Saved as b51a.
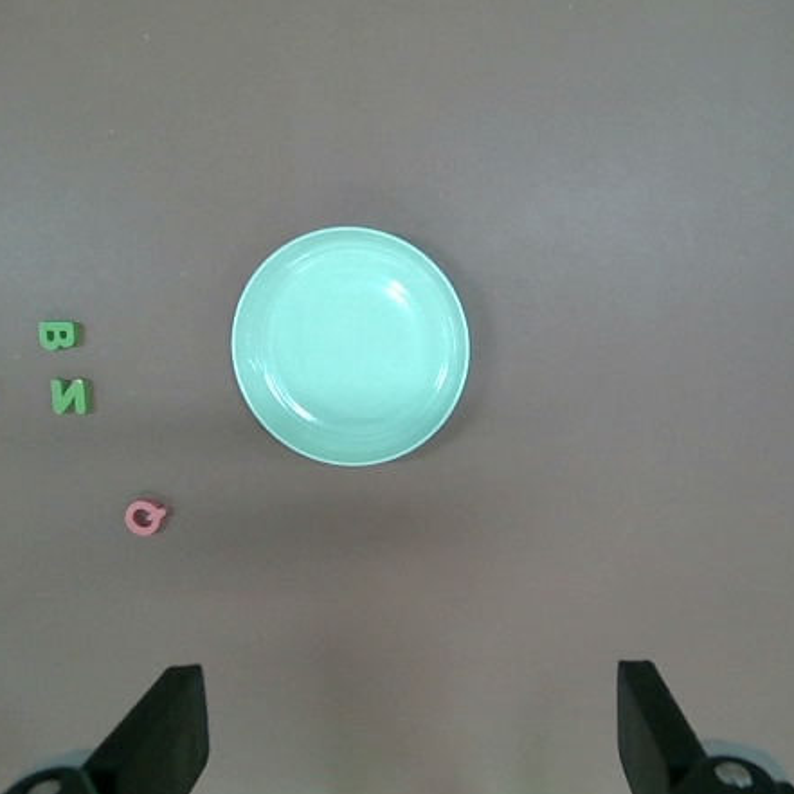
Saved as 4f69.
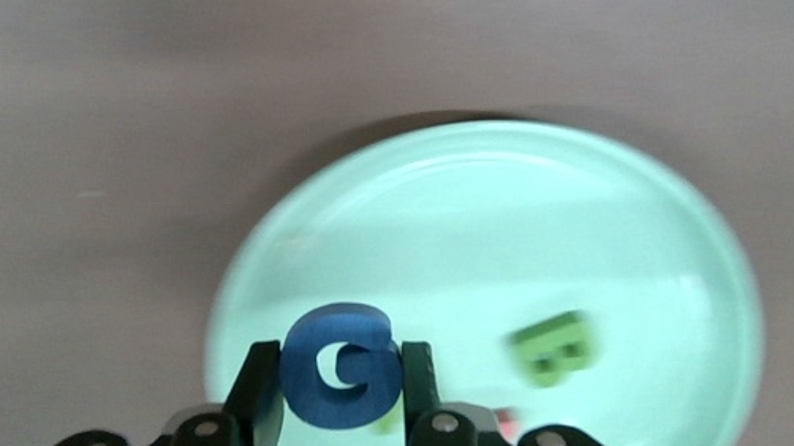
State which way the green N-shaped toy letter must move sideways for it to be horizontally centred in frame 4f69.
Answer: left
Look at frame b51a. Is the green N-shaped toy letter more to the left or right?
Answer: left
